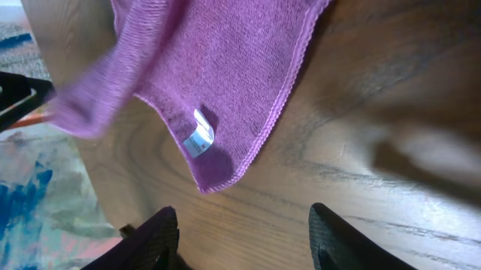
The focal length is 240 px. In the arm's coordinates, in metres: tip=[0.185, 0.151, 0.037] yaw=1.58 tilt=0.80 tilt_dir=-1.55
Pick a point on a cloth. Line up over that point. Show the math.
Cloth: at (206, 55)
Where the gripper would land: (310, 172)
Error right in the picture ≈ -0.080 m
Error up in the picture ≈ 0.052 m
Picture right, in the arm's axes = (cos(yaw), sin(yaw)) = (cos(1.58), sin(1.58)) = (-0.009, 1.000)
Picture up, in the arm's axes = (-sin(yaw), cos(yaw)) = (-1.000, -0.009)
Move = error right × picture right + error up × picture up = -0.080 × (-0.009, 1.000) + 0.052 × (-1.000, -0.009) = (-0.051, -0.080) m
Target = tip + move = (0.185, 0.151) + (-0.051, -0.080) = (0.134, 0.071) m
Distance to move = √((-0.051)² + (-0.080)²) = 0.095 m
Already lined up (within 0.02 m)? 0.095 ≥ 0.02, so no
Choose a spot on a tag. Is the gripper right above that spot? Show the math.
Tag: at (199, 141)
Where the gripper would land: (310, 172)
Error right in the picture ≈ -0.087 m
Error up in the picture ≈ -0.011 m (measured in the arm's xy plane; from this camera angle, the point appears above the landing spot)
Picture right, in the arm's axes = (cos(yaw), sin(yaw)) = (cos(1.58), sin(1.58)) = (-0.009, 1.000)
Picture up, in the arm's axes = (-sin(yaw), cos(yaw)) = (-1.000, -0.009)
Move = error right × picture right + error up × picture up = -0.087 × (-0.009, 1.000) + (-0.011) × (-1.000, -0.009) = (0.012, -0.087) m
Target = tip + move = (0.185, 0.151) + (0.012, -0.087) = (0.197, 0.064) m
Distance to move = √(0.012² + (-0.087)²) = 0.088 m
Lined up (within 0.02 m)? 0.088 ≥ 0.02, so no
